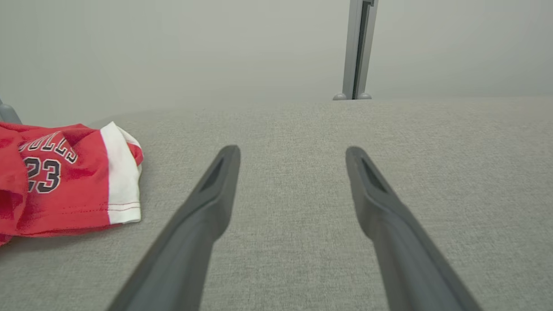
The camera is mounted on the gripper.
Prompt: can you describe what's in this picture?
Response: a robot gripper is held over a grey fabric-like surface, with a red and white piece of clothing lying on the left and a metal post at the back.

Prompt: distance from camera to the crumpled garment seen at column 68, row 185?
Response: 259 millimetres

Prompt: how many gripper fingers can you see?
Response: two

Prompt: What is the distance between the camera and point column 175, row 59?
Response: 724 millimetres

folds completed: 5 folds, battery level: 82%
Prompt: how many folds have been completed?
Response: 5 folds

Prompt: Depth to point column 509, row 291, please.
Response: 182 millimetres

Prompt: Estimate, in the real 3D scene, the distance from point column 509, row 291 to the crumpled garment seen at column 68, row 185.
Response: 361 millimetres

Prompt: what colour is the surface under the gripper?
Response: it's grey.

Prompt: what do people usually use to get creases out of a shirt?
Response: an iron

